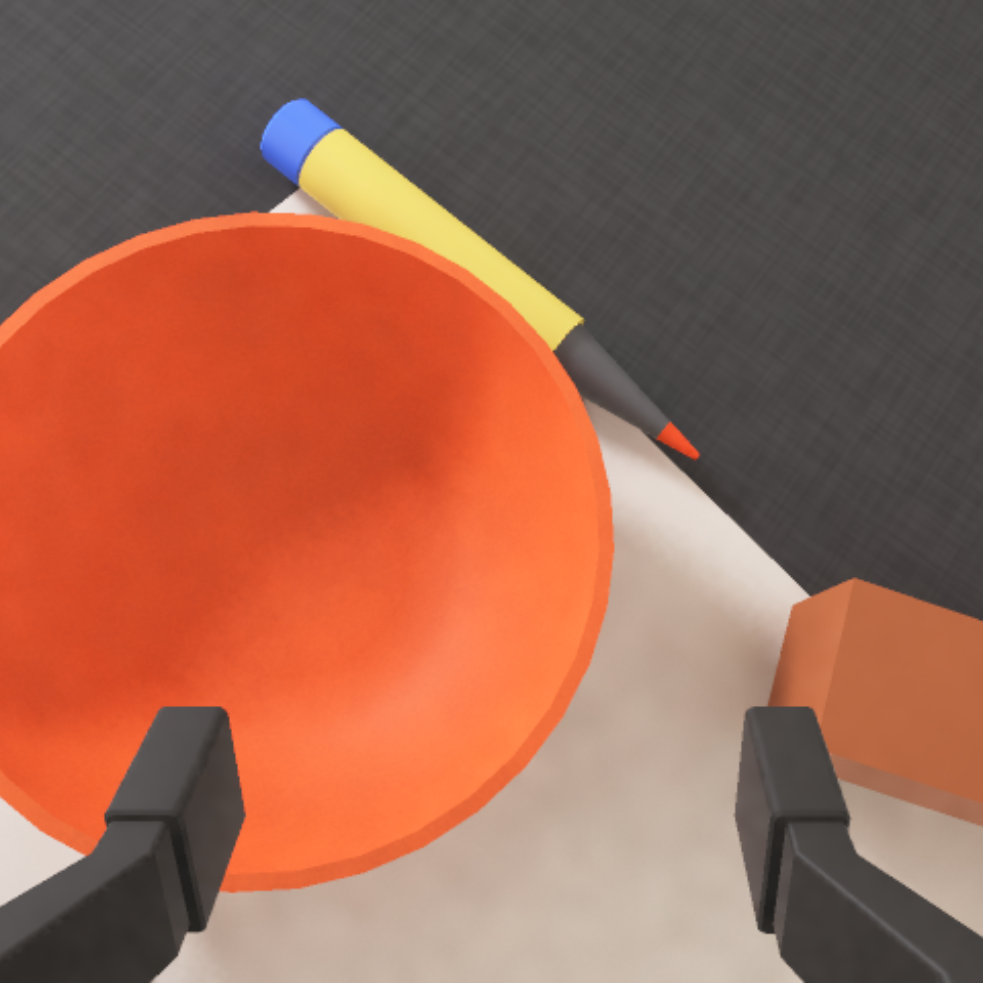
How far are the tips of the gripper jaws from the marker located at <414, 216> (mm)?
137 mm.

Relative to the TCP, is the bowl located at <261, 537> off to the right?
No.

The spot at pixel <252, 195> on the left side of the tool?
Yes.

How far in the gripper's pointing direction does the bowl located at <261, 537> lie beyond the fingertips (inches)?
3.2 in.

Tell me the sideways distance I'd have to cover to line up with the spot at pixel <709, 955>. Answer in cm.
4.3 cm right.

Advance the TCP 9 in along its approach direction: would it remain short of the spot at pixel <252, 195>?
No.

